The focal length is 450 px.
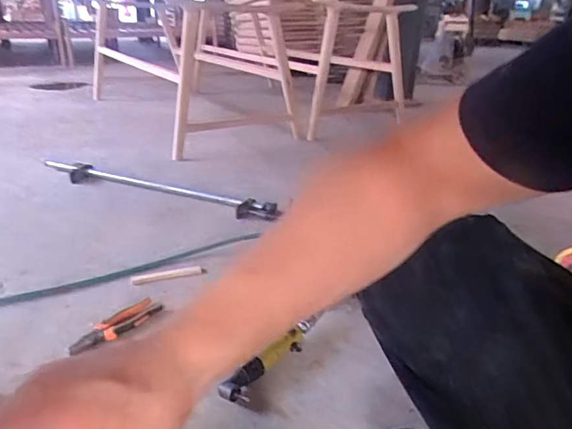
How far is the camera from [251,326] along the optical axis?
0.916 ft

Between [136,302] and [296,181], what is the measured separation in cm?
92.1

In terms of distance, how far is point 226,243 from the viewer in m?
1.198

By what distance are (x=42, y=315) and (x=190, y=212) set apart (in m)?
0.534

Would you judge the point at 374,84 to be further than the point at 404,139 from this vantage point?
Yes

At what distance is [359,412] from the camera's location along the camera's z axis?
0.752 m

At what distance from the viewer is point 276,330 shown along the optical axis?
11.39 inches

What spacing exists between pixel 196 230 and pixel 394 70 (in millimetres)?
1388

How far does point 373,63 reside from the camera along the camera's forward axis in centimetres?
228.6

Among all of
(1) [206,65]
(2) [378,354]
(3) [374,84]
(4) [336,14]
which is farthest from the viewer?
(1) [206,65]

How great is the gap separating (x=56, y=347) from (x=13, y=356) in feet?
0.235

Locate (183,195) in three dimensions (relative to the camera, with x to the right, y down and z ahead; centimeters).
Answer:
(-33.7, -6.3, 148.0)

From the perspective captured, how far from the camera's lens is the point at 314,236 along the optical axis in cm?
29.8

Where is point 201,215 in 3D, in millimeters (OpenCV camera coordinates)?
(-254, 4, 1351)

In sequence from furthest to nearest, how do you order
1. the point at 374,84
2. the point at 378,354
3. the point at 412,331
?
the point at 374,84
the point at 378,354
the point at 412,331

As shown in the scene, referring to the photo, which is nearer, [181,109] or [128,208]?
[128,208]

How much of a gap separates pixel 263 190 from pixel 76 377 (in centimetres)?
145.4

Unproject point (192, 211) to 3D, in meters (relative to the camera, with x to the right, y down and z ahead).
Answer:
(-0.286, -0.010, 1.383)

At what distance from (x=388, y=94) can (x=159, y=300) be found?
73.31 inches

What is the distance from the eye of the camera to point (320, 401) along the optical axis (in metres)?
0.761

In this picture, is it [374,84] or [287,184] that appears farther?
[374,84]

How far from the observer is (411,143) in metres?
0.323

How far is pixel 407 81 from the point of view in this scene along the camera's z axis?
7.614 feet
